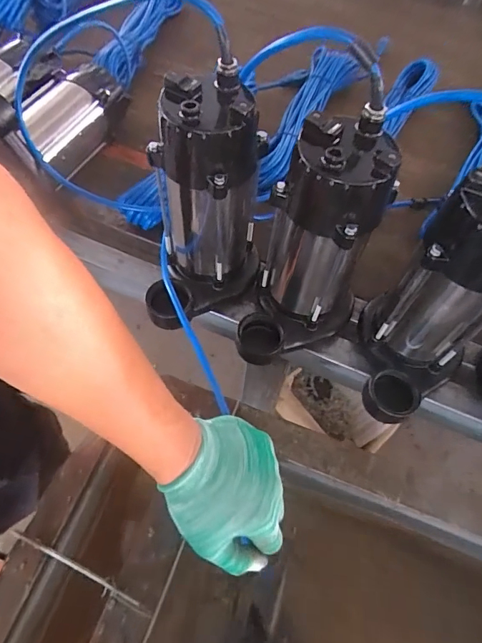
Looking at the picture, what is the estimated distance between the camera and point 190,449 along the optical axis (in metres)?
0.354

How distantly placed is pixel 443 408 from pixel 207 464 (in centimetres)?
29.1

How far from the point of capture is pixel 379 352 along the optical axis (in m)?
0.480

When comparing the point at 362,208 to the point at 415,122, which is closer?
the point at 362,208

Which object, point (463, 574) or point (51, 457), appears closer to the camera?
point (463, 574)

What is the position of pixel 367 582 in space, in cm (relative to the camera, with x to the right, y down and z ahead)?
(16.8, 34.5, 55.4)

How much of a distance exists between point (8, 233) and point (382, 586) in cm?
59.7

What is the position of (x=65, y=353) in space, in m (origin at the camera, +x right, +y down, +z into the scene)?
(-0.106, 0.019, 0.253)

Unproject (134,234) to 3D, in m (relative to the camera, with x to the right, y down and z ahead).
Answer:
(-0.151, -0.122, 0.590)

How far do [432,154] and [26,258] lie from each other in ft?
2.374

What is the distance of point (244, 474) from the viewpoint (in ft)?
1.176

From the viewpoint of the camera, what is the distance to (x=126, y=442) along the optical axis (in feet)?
1.049

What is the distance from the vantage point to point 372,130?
345 mm

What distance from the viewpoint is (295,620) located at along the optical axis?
0.543 meters

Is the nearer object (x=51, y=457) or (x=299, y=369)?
(x=51, y=457)

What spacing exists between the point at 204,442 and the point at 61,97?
54.3 cm

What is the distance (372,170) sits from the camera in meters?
0.330

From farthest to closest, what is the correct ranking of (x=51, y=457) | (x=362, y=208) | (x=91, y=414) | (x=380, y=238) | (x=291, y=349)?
(x=51, y=457), (x=380, y=238), (x=291, y=349), (x=362, y=208), (x=91, y=414)

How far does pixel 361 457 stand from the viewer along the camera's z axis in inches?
17.81

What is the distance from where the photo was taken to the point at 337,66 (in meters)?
0.695

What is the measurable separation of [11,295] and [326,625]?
1.828 ft

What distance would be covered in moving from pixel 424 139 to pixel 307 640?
2.573ft

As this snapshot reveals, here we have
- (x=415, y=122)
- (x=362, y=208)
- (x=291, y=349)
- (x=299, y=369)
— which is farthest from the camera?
(x=299, y=369)
